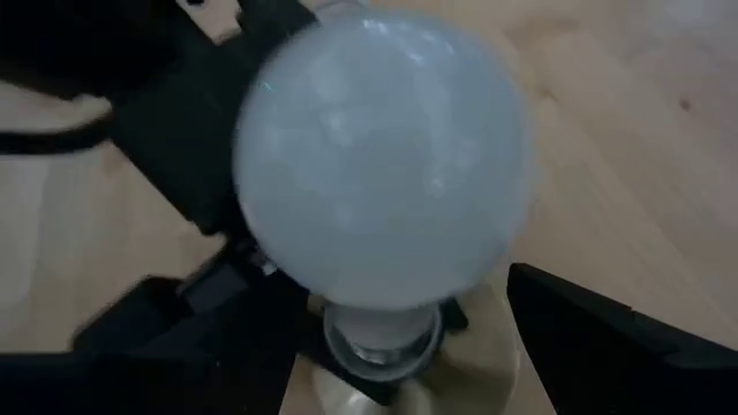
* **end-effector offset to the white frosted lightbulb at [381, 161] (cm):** left: 1, up: 4, back: 3
